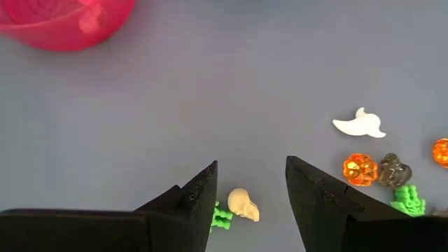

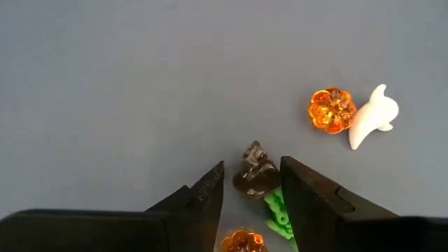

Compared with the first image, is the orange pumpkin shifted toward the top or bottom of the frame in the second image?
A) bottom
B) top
B
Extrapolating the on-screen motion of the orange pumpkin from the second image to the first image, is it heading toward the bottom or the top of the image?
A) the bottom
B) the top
A
